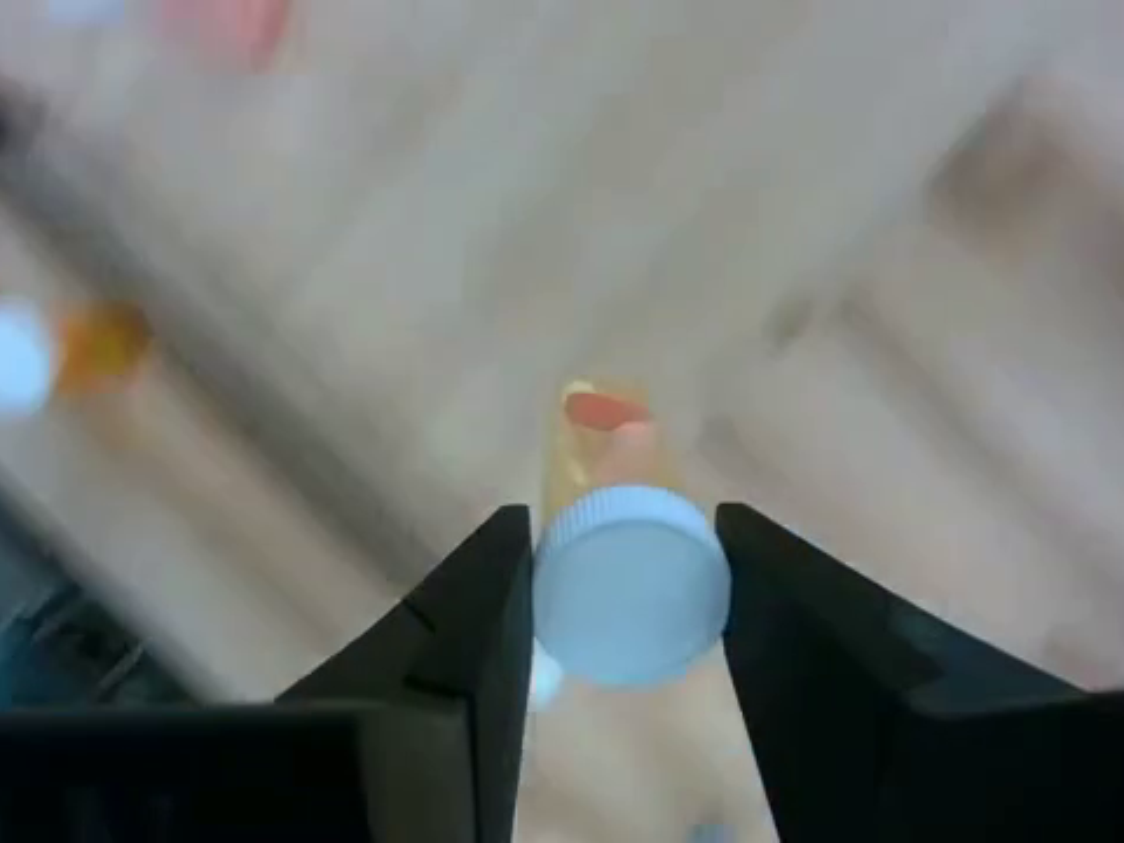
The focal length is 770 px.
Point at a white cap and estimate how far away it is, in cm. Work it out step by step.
Pixel: (633, 570)
Endpoints: (631, 485), (631, 684)
Size in the image = 684 - 485 = 199 px
True size: about 2.6 cm
Distance from the camera = focal length * true size / size in the image = 770 * 2.6 / 199 = 10.1 cm
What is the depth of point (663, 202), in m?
0.205
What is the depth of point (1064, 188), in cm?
31.3
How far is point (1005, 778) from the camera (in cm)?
4.9
